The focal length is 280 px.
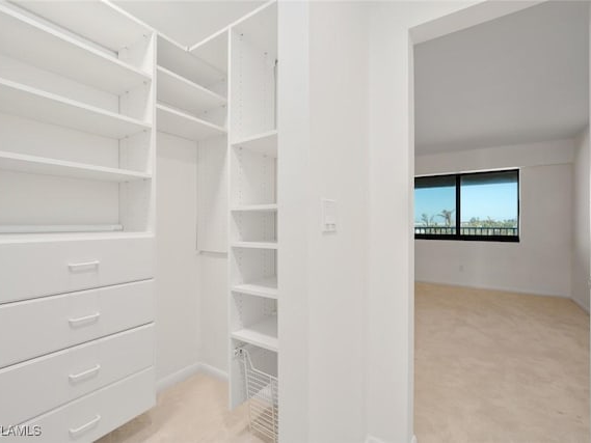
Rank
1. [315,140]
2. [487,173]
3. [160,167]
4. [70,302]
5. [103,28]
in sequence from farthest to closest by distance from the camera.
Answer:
[487,173] → [160,167] → [103,28] → [70,302] → [315,140]

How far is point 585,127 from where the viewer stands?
3.77 meters

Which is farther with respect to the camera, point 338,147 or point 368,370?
point 368,370

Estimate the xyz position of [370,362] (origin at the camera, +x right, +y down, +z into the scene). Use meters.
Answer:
(0.39, 0.73, 1.47)

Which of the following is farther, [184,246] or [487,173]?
[487,173]

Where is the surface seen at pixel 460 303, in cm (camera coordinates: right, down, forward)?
(249, 123, 422)

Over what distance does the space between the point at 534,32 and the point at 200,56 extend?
2258 millimetres

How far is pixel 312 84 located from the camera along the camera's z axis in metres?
1.04

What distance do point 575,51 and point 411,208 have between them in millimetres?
2089

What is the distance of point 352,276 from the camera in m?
1.33

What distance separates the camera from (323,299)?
3.67 ft

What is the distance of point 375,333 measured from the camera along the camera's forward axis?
146 cm

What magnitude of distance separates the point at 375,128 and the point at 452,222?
4797 millimetres

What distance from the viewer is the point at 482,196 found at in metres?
5.14

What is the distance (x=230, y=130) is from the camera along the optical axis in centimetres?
151

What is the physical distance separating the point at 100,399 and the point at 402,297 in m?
1.53

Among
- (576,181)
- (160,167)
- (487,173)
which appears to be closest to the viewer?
(160,167)

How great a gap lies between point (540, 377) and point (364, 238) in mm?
2055

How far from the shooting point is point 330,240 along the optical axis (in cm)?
116

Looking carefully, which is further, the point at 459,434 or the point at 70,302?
the point at 459,434

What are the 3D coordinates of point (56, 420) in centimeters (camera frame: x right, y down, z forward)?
(-101, 85, 123)

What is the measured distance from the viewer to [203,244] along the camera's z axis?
2229 millimetres

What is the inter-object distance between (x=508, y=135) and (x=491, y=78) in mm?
2227
